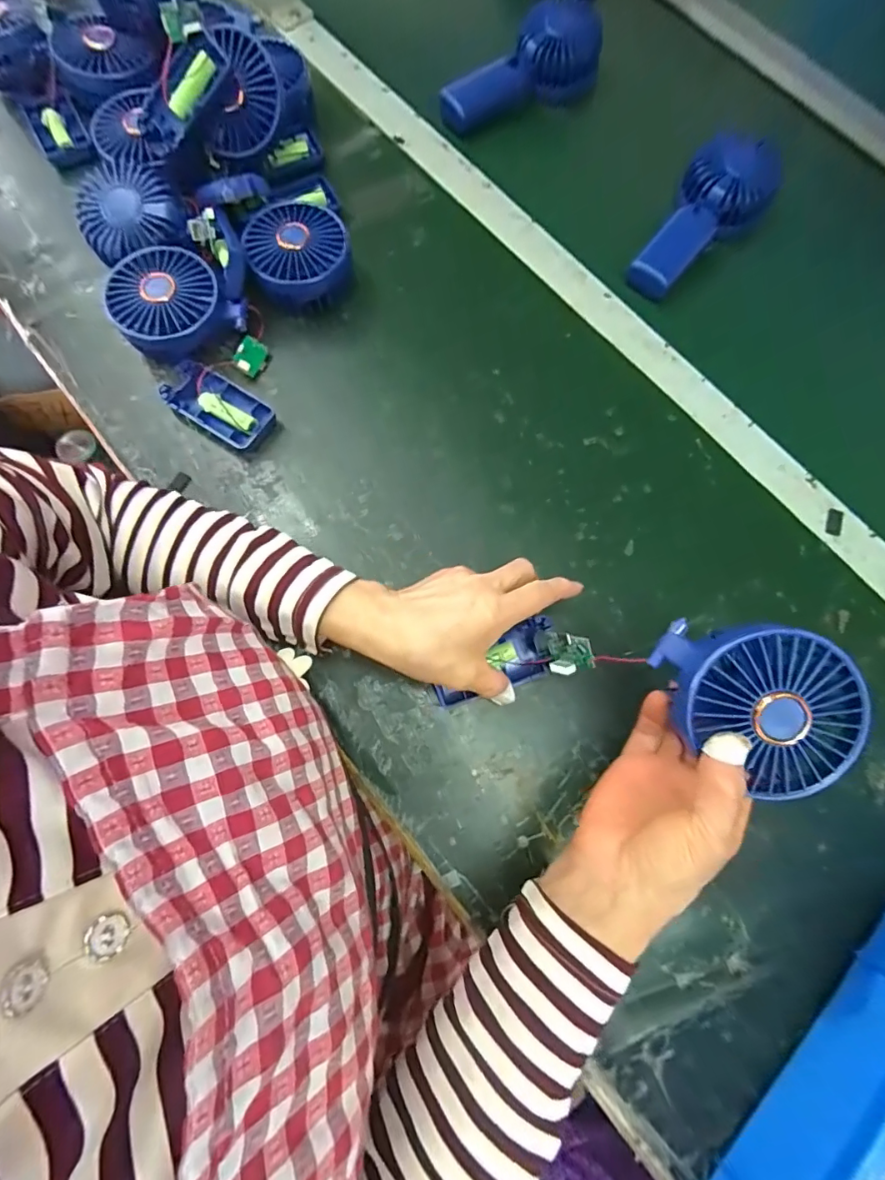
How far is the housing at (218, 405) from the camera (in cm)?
40.6
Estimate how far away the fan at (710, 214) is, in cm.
47.0
